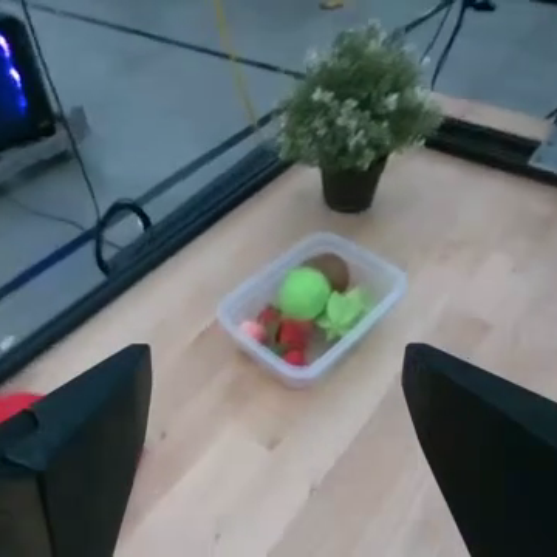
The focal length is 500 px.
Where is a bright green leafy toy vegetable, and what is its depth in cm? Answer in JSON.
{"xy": [347, 307], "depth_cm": 48.4}
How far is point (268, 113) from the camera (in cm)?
251.2
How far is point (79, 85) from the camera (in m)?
2.877
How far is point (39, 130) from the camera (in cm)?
221.7
